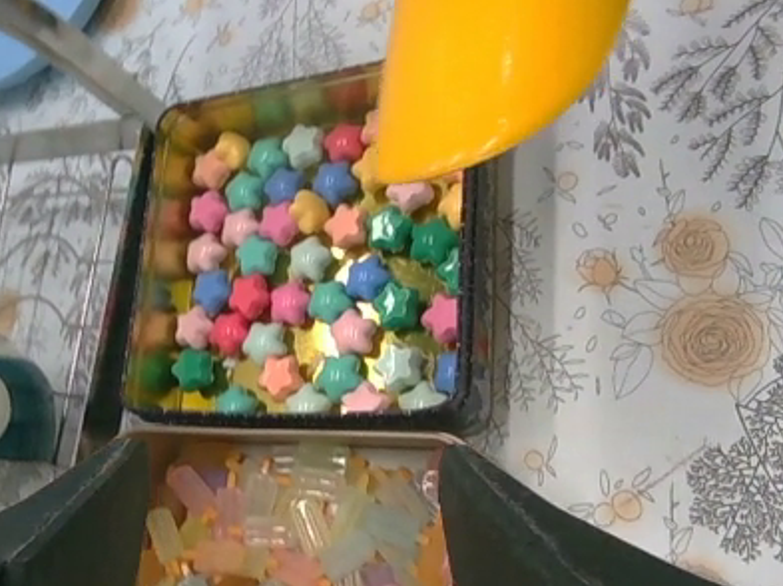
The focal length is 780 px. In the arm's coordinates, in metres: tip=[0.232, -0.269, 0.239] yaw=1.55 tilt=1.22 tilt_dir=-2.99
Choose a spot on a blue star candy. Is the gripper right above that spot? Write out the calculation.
Blue star candy: pixel (369, 274)
Going straight down, the gripper lands at: (515, 542)
Offset right in the picture ≈ -0.058 m
Offset up in the picture ≈ 0.129 m
Picture right, in the arm's axes = (cos(yaw), sin(yaw)) = (cos(1.55), sin(1.55)) = (0.021, 1.000)
Picture up, in the arm's axes = (-sin(yaw), cos(yaw)) = (-1.000, 0.021)
Move = offset right × picture right + offset up × picture up = -0.058 × (0.021, 1.000) + 0.129 × (-1.000, 0.021) = (-0.130, -0.055) m
Target = tip + move = (0.232, -0.269) + (-0.130, -0.055) = (0.102, -0.324) m
Length of the move = √((-0.130)² + (-0.055)²) = 0.141 m
Lined up (within 0.02 m)? 0.141 ≥ 0.02, so no
